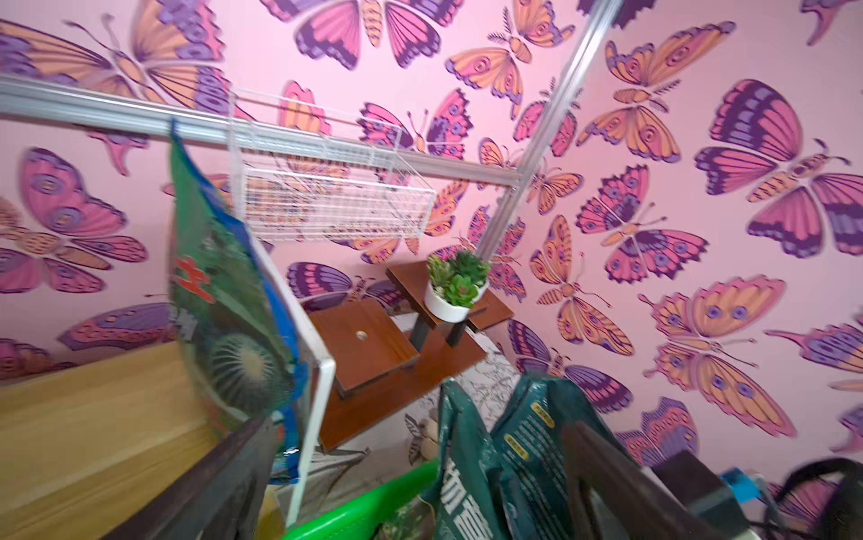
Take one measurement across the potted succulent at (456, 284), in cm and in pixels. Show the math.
True size ≈ 11.5 cm
Edge pixels: (453, 322), (459, 253)
Size in pixels = √((459 - 453)² + (322 - 253)²) = 69 px
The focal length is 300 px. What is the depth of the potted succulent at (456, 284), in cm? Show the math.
Depth = focal length × true size / size in pixels = 300 × 11.5 / 69 = 50.0 cm
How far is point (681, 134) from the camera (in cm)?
55.3
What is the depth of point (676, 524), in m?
0.060
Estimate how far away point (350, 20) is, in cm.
43.7
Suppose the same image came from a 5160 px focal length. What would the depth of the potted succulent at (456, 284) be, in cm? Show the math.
Depth = focal length × true size / size in pixels = 5160 × 11.5 / 69 = 860.0 cm
